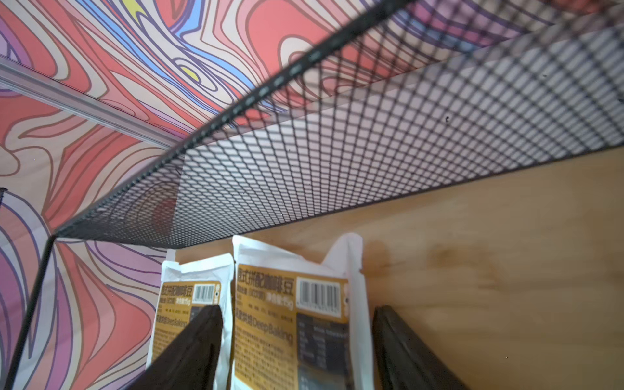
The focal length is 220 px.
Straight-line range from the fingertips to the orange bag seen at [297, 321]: 0.4 centimeters.
